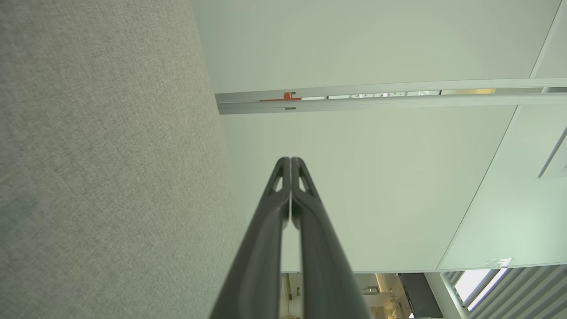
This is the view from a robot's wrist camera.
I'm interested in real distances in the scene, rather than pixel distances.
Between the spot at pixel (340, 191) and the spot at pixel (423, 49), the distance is 55 centimeters.
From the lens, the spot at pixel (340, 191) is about 88 centimeters away.
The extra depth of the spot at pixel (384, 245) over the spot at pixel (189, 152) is 76 centimeters.
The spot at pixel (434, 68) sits 61 centimeters from the camera.
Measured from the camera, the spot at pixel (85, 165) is 15 centimeters away.
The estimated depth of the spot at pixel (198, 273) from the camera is 29 centimeters.
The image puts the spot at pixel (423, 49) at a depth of 59 centimeters.
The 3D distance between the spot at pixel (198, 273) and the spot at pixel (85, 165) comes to 21 centimeters.
